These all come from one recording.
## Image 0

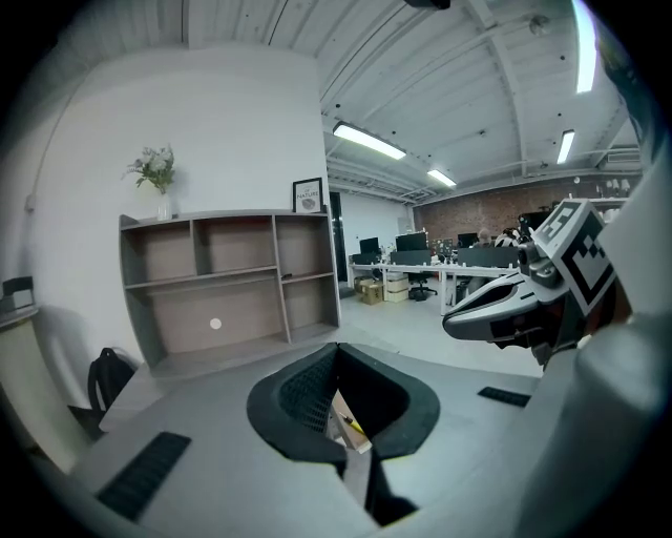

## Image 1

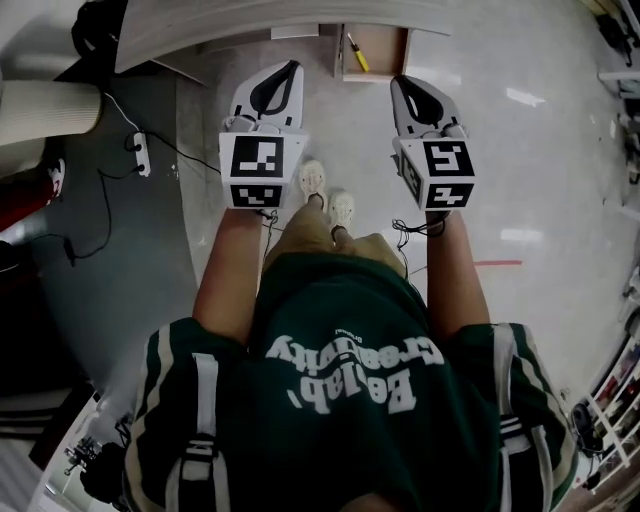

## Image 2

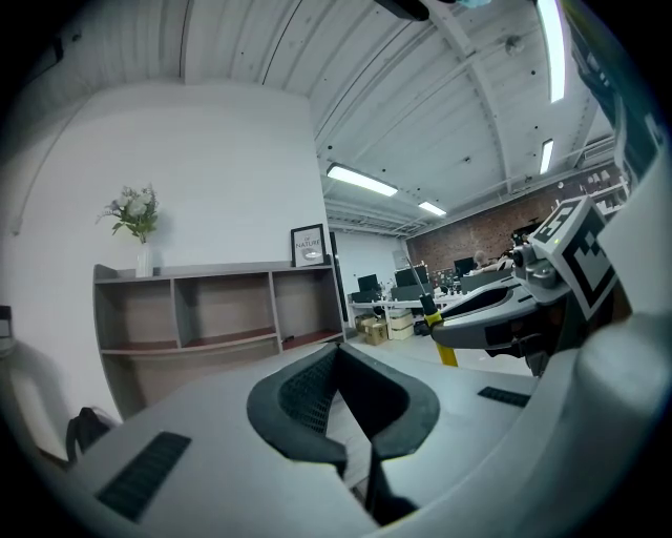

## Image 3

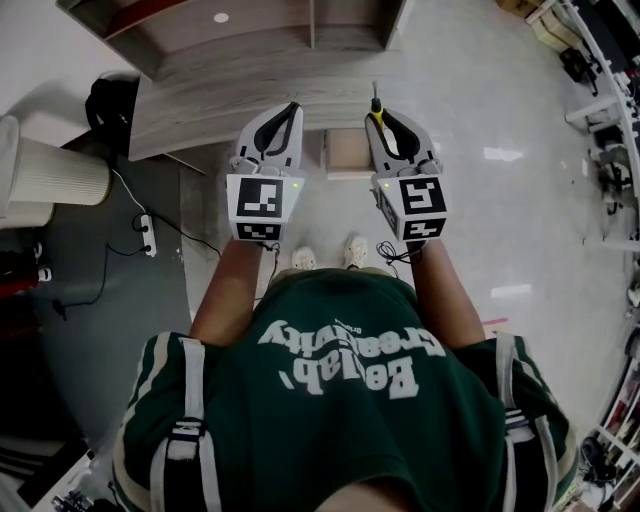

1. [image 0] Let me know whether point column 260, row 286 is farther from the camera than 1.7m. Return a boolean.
False
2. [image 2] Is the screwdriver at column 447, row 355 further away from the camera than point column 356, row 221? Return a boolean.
False
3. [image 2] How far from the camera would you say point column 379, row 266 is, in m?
4.76m
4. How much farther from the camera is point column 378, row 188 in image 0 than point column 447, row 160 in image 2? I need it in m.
2.08m
